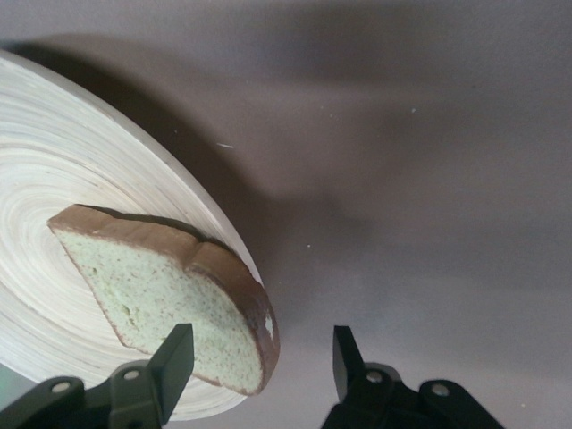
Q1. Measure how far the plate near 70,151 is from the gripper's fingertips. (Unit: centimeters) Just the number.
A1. 14.4

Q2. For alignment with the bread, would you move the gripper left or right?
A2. left

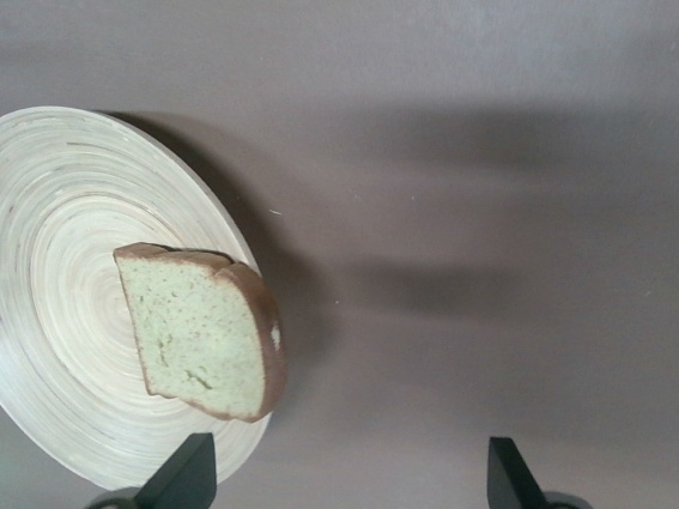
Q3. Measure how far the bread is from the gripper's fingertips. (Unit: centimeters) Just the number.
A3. 18.3

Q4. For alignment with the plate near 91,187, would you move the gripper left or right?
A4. left

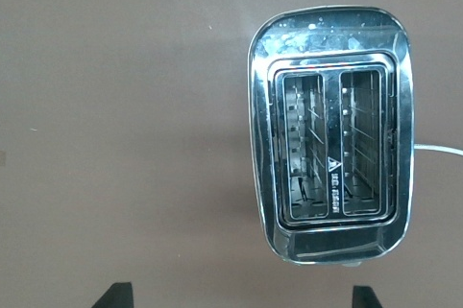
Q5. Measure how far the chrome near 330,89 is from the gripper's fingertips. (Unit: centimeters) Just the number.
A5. 23.0

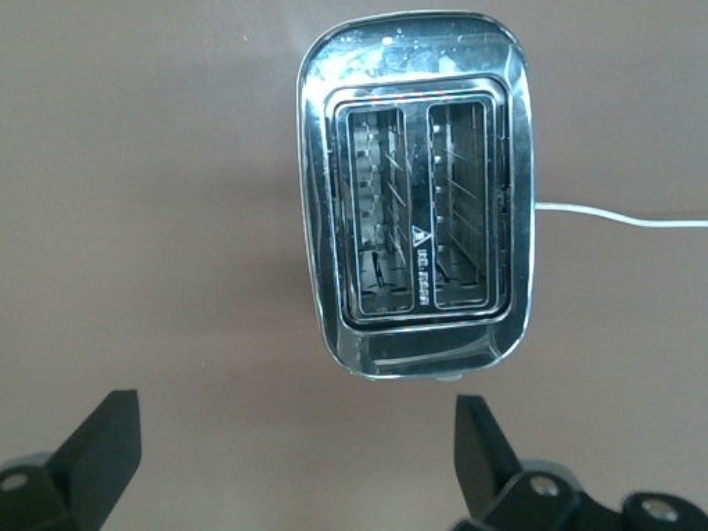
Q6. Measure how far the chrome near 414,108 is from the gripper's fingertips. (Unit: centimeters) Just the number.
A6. 23.0

